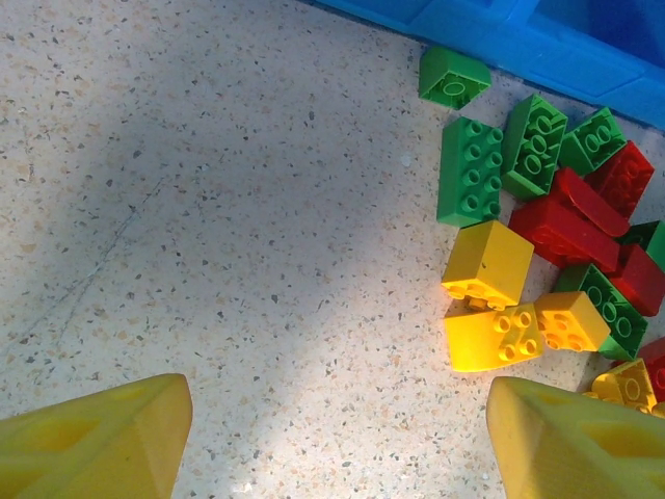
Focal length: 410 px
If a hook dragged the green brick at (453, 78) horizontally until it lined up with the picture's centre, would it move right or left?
left
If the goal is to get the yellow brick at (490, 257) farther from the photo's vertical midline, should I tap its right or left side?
left
